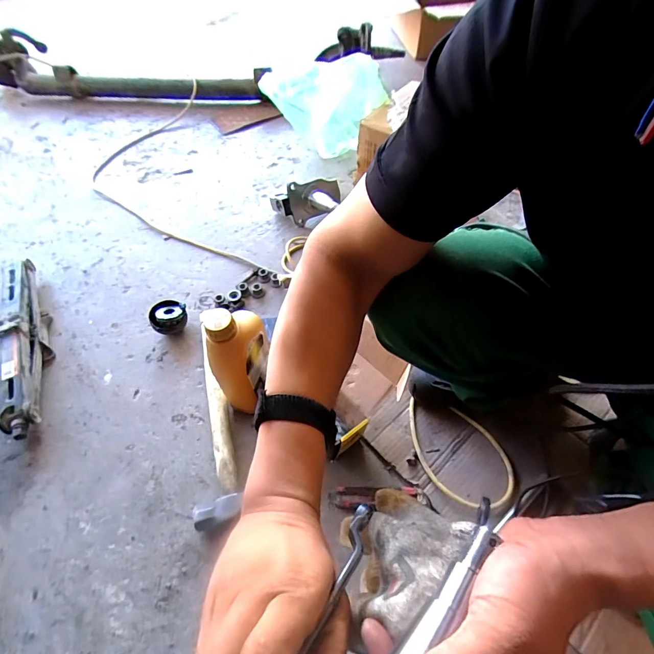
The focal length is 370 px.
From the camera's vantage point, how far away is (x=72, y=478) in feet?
2.017

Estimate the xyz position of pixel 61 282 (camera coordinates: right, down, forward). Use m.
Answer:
(-0.603, -0.102, 0.851)

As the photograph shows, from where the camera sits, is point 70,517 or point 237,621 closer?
point 237,621

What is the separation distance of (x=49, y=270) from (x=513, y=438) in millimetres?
1033

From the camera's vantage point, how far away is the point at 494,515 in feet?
1.815

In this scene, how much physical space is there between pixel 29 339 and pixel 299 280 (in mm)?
681

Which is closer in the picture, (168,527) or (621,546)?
(621,546)

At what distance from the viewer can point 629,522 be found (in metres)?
0.232

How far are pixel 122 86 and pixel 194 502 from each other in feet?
4.878

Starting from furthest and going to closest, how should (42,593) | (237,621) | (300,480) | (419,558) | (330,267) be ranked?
(42,593), (330,267), (300,480), (419,558), (237,621)

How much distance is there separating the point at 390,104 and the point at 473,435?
758mm

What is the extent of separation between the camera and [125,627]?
50.2 centimetres

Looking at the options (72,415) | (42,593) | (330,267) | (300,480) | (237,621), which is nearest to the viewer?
(237,621)

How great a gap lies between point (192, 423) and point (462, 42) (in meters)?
0.640

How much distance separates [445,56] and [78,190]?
3.653ft

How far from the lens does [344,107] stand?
0.959 m

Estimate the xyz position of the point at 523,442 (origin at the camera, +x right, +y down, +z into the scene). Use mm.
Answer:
(323, 190, 617)

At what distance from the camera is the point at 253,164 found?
109.2 centimetres

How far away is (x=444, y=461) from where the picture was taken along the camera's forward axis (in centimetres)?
60.5

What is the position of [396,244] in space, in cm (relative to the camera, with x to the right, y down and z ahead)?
(5.8, -6.8, 31.0)

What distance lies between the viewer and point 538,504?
1.830 feet

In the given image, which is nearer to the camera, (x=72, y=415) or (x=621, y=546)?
(x=621, y=546)

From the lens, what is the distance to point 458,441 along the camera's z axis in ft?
2.043
